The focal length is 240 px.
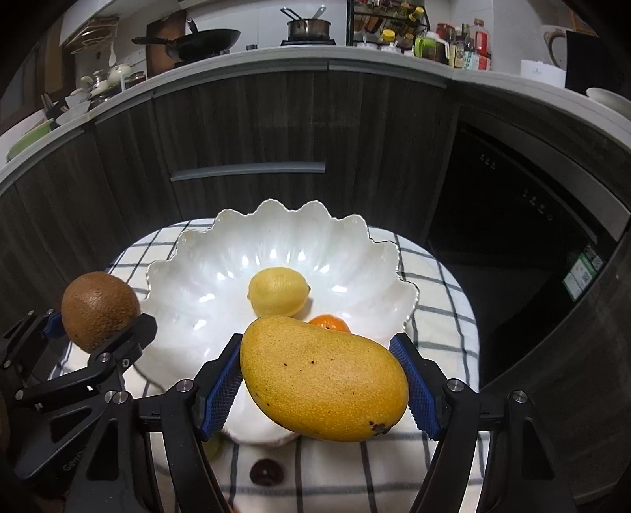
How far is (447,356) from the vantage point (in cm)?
23.3

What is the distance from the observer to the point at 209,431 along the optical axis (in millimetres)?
59

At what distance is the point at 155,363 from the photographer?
0.565 ft

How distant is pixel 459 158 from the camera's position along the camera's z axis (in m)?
0.58

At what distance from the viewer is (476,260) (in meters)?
0.54

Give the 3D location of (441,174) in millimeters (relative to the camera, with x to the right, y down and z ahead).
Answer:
(411, -331, 703)

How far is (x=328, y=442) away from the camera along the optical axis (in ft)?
0.58

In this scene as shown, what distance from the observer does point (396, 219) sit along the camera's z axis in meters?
0.87

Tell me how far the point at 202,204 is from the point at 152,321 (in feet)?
2.78

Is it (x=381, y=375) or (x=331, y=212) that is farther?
(x=331, y=212)

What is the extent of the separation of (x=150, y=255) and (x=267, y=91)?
0.56m

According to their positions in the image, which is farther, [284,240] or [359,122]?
[359,122]

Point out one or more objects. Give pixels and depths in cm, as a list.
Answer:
- yellow mango (325, 375): 8.1 cm
- lemon (278, 290): 23.5 cm

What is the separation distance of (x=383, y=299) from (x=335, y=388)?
6.88 inches

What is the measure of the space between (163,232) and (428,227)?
86.6 centimetres

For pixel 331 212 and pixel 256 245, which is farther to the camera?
pixel 331 212

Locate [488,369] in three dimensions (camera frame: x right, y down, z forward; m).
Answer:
(0.405, 0.235, 0.446)

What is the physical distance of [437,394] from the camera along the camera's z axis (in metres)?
0.07
